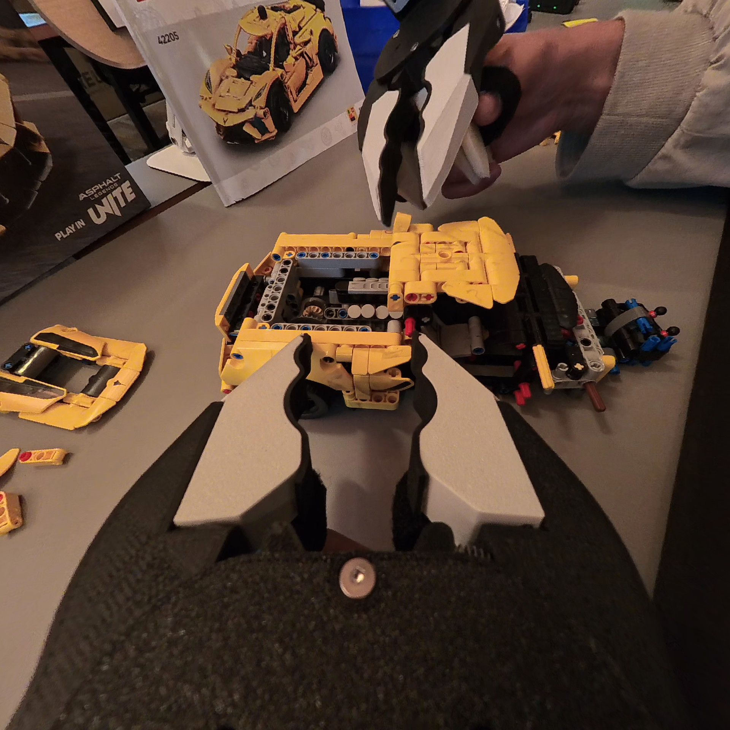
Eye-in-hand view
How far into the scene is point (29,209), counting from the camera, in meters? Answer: Approximately 0.28 meters
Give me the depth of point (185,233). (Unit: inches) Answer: Approximately 13 inches
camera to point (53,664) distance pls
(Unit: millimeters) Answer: Approximately 44 millimeters
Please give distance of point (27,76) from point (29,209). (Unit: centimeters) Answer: Approximately 10 centimeters
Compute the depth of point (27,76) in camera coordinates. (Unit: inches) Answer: Approximately 10 inches
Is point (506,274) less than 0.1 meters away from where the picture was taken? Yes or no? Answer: No
